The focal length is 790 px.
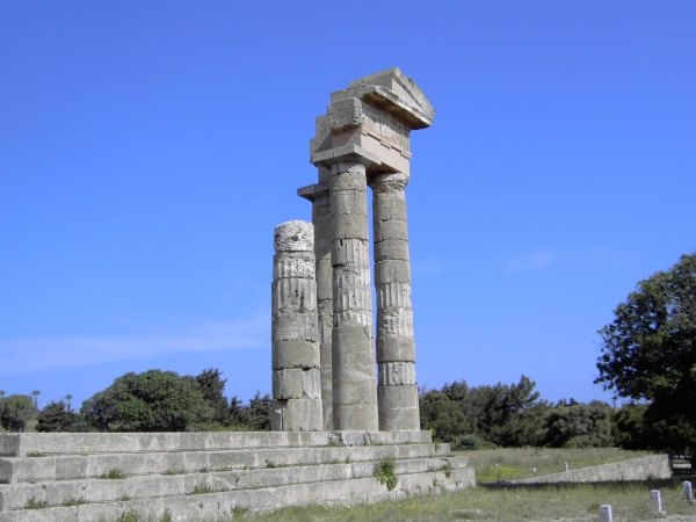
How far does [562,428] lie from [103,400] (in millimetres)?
29564

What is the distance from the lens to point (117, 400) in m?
42.7

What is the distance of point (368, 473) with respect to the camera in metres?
15.8

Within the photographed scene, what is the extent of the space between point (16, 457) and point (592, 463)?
90.8 ft

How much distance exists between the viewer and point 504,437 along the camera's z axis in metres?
53.4

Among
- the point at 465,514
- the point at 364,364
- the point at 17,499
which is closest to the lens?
the point at 17,499

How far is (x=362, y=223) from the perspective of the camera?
20156 millimetres

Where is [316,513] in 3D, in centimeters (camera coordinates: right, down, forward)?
(-51, 402, 1252)

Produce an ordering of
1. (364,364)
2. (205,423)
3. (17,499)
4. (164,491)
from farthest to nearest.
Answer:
(205,423)
(364,364)
(164,491)
(17,499)

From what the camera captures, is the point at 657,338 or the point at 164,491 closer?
the point at 164,491

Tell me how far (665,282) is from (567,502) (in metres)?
8.03

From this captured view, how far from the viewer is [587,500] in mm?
16047

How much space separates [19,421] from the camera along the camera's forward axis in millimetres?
53438

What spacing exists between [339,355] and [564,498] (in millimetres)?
6247

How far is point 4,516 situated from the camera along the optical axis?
871 centimetres

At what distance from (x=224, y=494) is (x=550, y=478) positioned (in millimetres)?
17702

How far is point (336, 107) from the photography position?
20.5 metres

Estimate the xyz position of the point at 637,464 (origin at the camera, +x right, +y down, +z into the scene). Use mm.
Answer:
(11992, 8435, 32531)

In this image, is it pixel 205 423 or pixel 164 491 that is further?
pixel 205 423

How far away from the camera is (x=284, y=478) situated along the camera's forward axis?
43.7 ft

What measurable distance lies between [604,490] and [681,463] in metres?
29.2

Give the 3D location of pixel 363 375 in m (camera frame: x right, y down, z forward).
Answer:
(0.39, 2.82, 19.38)

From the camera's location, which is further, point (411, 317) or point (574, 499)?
point (411, 317)
